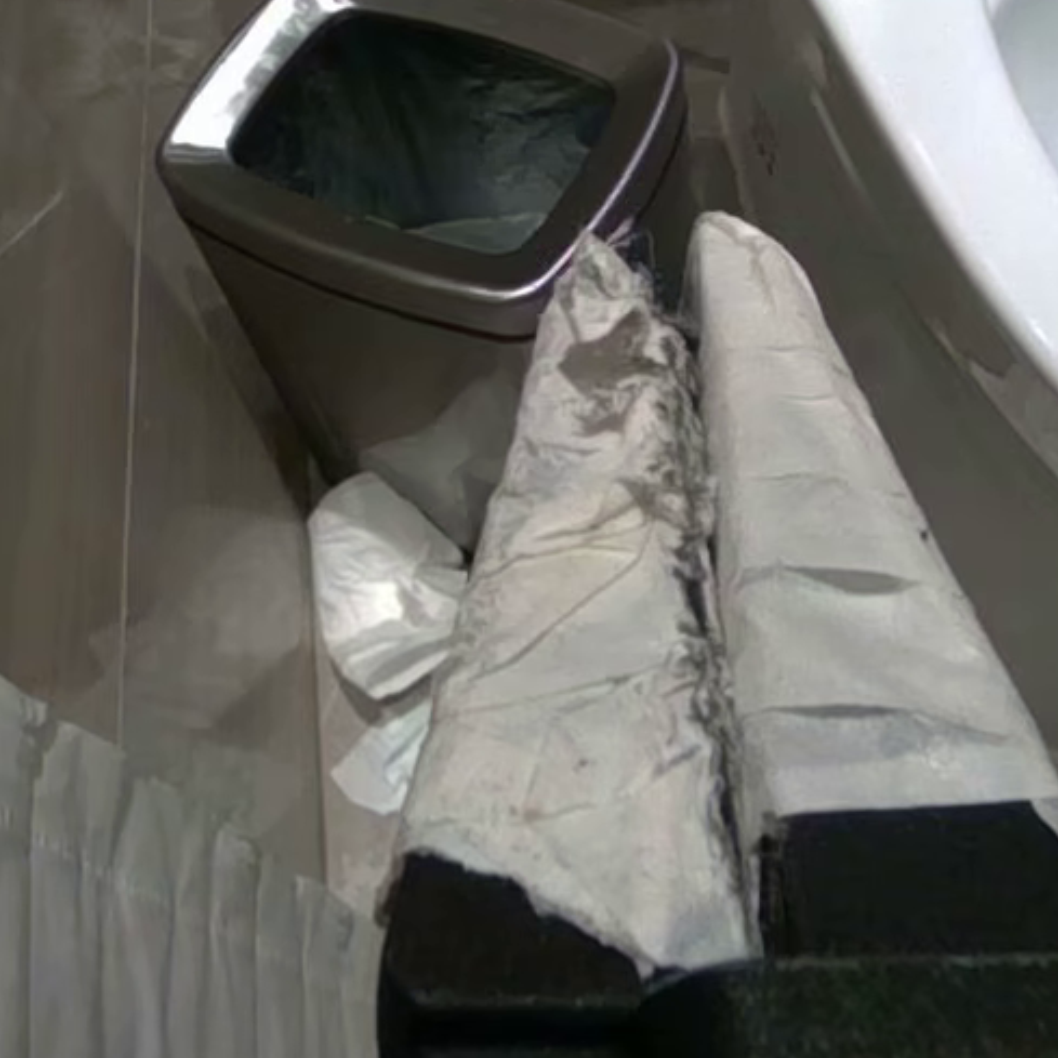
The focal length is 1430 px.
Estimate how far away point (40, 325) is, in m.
0.50
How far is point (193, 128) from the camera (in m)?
0.66
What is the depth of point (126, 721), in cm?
48.3
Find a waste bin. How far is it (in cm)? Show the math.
Position in the image: (425, 128)
Opposite edges: (277, 388), (567, 5)
Apparent size = √((567 − 277)² + (388 − 5)²) = 480 px
Physical size ≈ 23.8 cm
Distance = focal length × physical size / apparent size = 1430 × 23.8 / 480 = 70.9 cm
